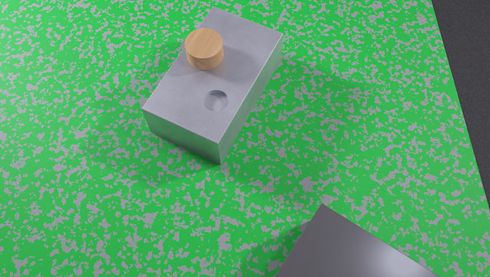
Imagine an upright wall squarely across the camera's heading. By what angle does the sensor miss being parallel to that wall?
64°
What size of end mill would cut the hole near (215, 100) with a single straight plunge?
2.4 centimeters
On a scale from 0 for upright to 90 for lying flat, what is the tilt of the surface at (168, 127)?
0°
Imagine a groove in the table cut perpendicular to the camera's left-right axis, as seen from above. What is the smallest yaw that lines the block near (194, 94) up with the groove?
28°
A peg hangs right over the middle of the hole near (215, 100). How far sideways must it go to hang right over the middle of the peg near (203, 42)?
5.4 centimeters
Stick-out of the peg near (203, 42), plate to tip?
1.8 centimeters
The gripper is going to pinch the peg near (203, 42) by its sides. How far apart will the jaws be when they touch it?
3.6 centimeters
